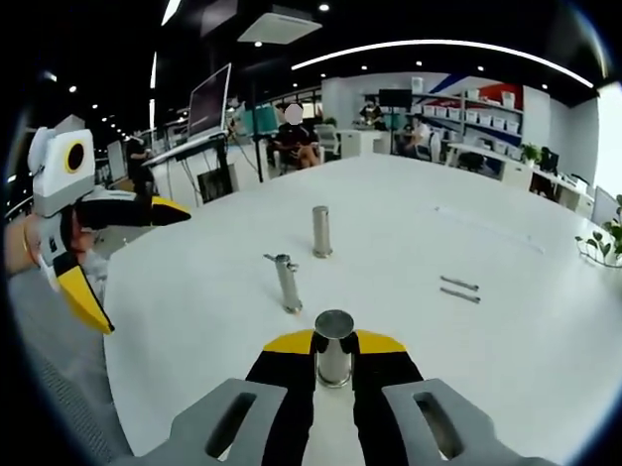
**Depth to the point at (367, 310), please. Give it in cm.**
18.8 cm

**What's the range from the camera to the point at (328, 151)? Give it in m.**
3.670 m

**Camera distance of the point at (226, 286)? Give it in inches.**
9.2 in

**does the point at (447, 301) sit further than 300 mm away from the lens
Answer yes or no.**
No

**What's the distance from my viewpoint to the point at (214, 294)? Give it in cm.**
22.0 cm

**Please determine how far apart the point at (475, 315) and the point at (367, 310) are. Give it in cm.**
11.8 cm

